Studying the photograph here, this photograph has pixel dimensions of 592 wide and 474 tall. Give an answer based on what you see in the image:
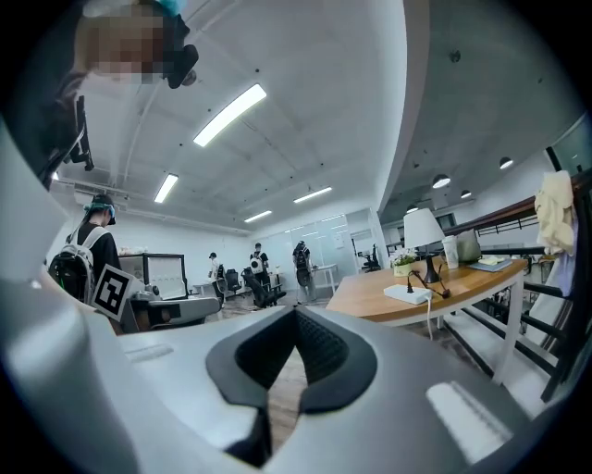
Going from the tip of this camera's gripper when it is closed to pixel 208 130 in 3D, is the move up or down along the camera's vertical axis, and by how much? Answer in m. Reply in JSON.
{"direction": "up", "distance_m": 1.471}

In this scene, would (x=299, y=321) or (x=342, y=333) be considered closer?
(x=342, y=333)

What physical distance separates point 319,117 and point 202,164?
3.00 metres

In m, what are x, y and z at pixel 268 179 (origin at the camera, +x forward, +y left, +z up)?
(4.234, 0.864, 1.843)

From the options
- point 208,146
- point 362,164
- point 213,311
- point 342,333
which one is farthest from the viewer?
point 362,164

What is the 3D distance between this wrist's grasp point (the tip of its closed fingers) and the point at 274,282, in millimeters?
5388

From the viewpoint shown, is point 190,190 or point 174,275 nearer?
point 174,275

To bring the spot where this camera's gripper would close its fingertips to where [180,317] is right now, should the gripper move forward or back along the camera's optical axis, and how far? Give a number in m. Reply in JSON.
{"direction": "forward", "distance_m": 0.036}

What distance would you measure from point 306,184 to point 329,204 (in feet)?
3.59

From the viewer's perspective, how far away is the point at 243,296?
4.58 m

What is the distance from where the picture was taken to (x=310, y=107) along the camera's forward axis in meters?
2.14

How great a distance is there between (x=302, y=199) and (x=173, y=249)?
4.31 metres

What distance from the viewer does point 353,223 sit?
475.5cm

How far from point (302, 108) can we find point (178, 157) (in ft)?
9.70

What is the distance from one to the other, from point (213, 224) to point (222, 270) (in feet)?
5.79

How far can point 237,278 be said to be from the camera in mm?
4953

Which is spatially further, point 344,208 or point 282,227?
point 282,227

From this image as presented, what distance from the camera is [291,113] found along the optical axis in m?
2.23

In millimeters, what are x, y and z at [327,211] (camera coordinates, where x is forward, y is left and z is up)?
(4926, -1158, 914)

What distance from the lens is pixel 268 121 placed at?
2.34 metres

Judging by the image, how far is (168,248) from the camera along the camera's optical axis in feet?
11.15

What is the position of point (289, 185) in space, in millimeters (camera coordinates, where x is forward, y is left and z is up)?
(4793, 207, 1821)

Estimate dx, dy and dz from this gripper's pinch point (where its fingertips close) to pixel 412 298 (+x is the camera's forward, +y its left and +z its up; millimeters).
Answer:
(305, -444, -179)

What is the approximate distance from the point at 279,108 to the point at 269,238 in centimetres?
449.3

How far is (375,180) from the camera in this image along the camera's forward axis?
11.577 feet

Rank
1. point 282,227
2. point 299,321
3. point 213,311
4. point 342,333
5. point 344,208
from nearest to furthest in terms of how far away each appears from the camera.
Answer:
point 342,333 < point 299,321 < point 213,311 < point 344,208 < point 282,227

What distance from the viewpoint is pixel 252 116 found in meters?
2.14
